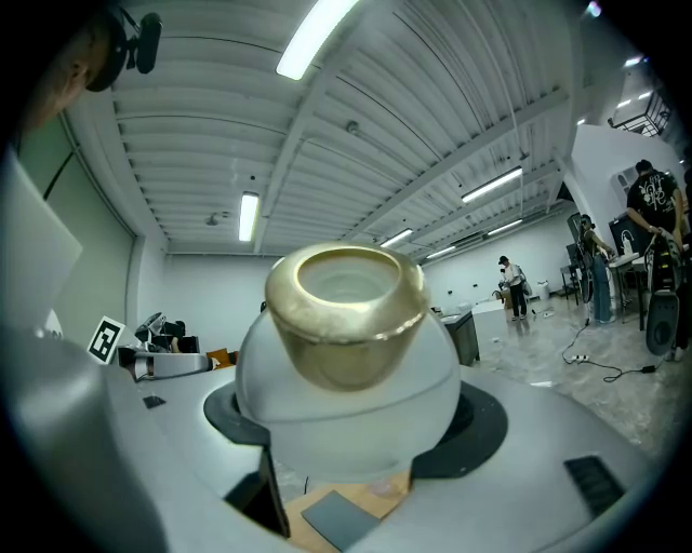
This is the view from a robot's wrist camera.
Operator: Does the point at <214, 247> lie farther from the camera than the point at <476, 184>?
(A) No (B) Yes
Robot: B
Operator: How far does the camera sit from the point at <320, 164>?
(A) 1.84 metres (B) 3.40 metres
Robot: A
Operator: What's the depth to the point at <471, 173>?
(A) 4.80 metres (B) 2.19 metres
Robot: B
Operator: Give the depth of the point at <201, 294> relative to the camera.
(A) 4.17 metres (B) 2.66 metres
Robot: B
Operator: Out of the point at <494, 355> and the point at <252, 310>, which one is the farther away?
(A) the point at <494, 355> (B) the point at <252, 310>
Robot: B
